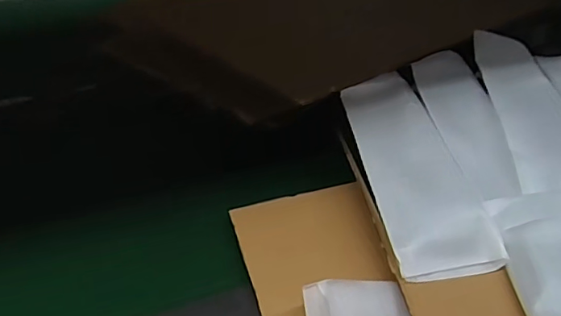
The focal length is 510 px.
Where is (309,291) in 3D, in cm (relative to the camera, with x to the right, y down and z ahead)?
(2.4, 11.0, 42.1)

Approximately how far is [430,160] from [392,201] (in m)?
0.062

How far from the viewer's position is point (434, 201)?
476 mm

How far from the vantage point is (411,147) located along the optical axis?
0.506m

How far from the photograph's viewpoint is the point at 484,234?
0.459 m

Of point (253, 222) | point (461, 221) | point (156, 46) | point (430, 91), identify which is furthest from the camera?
point (156, 46)

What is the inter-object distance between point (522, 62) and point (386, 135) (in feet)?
0.744

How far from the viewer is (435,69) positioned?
597 millimetres

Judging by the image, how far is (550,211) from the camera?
447 millimetres

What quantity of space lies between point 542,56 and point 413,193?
1.331ft

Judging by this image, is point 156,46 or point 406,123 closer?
point 406,123

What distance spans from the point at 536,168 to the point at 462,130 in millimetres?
80

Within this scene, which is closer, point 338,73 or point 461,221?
point 461,221

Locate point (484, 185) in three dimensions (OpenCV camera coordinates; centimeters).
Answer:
(19.4, 2.6, 48.6)

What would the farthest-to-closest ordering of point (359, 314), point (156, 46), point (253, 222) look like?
point (156, 46) > point (253, 222) > point (359, 314)

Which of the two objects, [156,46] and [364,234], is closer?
[364,234]

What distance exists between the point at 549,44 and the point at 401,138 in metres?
0.377

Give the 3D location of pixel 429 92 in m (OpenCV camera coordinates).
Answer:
(0.169, -0.074, 0.580)

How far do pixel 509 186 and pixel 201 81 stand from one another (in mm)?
403

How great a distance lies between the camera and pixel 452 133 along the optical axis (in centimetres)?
53.6

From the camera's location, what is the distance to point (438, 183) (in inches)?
19.18

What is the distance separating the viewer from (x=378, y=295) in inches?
17.10

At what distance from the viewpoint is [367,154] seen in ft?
1.682
